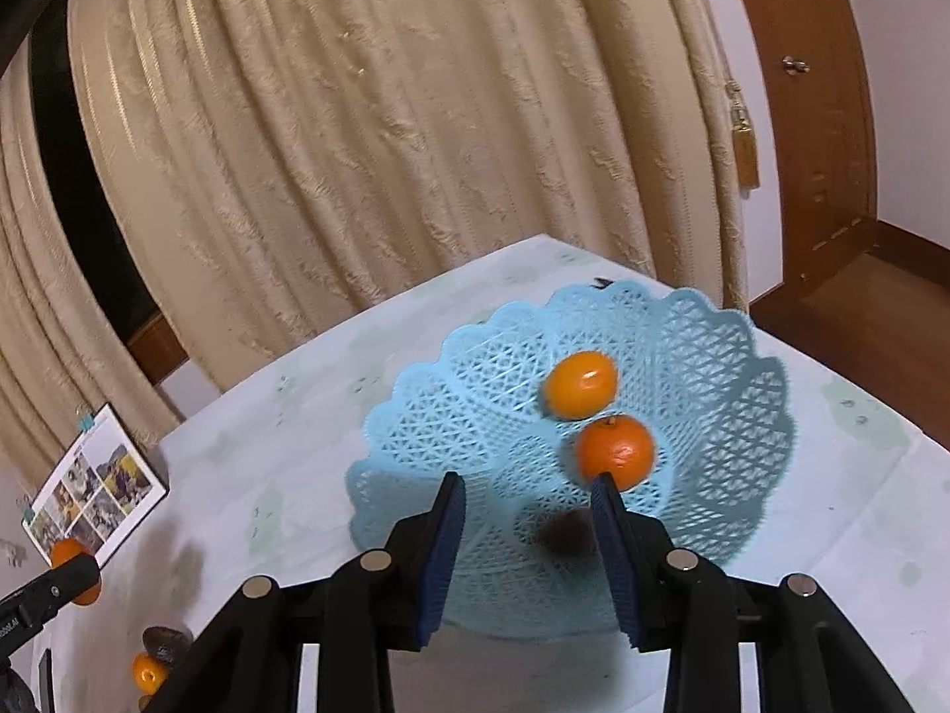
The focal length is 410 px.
Prompt: With an aperture of 0.026 m, is the gripper wide enough for the small mandarin @ x=616, y=452? (yes/no)
Response: no

Prompt: Tell me: right or left, which way does the light blue lattice basket @ x=715, y=373 have to move to be centred across the width of the photo?
Response: left

Prompt: Along the camera's axes, how far is it from the kumquat @ x=581, y=384 to the small mandarin @ x=616, y=452 in each of left/right, up/down and forward/back?
Response: 0.009 m right, then 0.030 m down, then 0.049 m back

